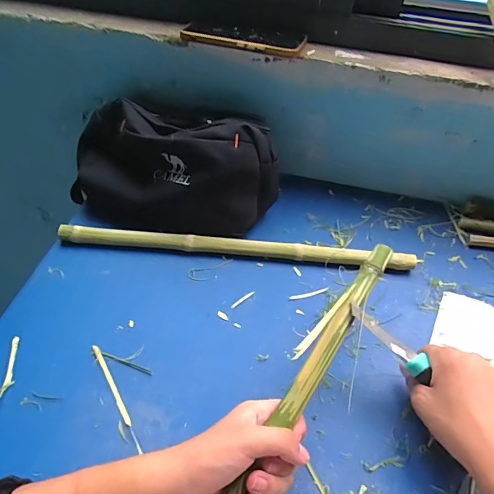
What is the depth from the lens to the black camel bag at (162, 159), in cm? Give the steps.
Edges: (75, 155), (278, 188)
True size across the line of sight ~ 28.3 cm
Apparent size = sqrt((278 - 75)**2 + (188 - 155)**2) = 206 px
Focal length ~ 400 px
Distance = focal length * true size / apparent size = 400 * 28.3 / 206 = 55.0 cm
